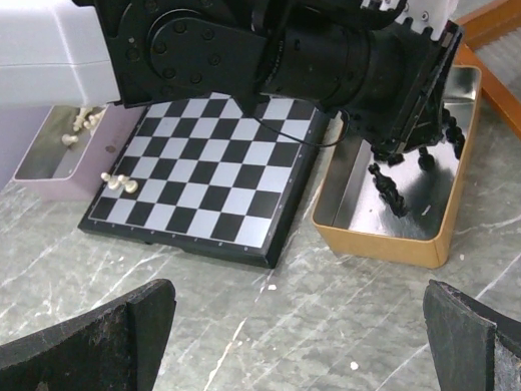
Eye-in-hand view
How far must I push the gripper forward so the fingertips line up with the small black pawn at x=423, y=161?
Approx. 25.1 cm

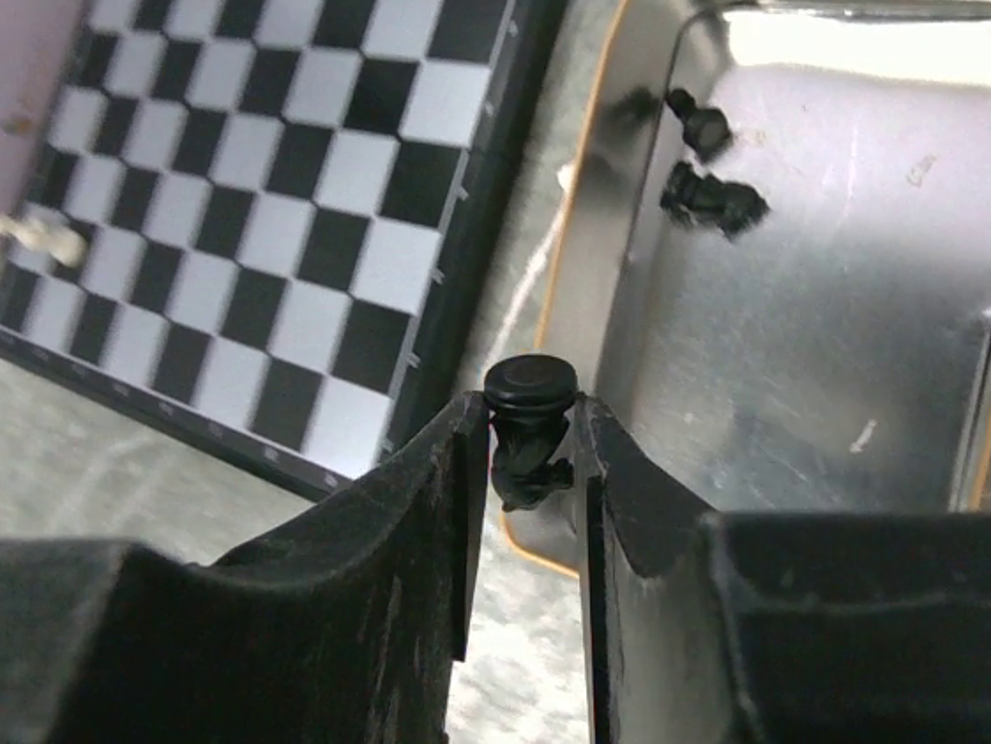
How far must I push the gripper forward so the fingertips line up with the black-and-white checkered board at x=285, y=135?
Approx. 18.5 cm

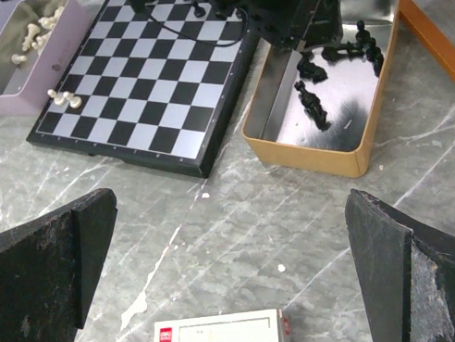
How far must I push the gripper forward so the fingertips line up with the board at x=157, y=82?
Approx. 30.7 cm

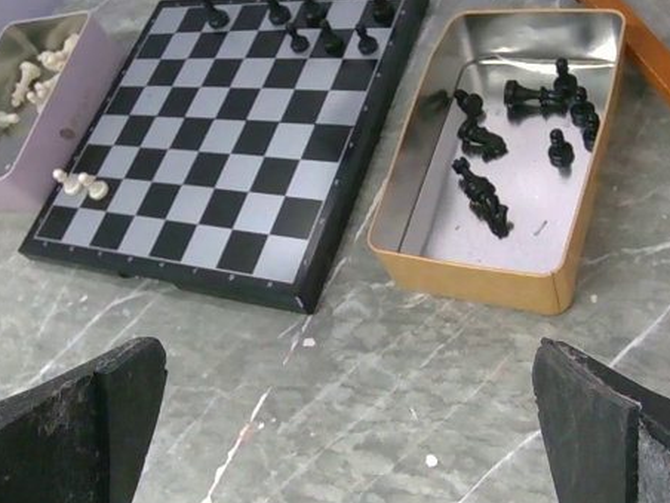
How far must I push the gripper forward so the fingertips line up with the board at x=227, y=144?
Approx. 32.1 cm

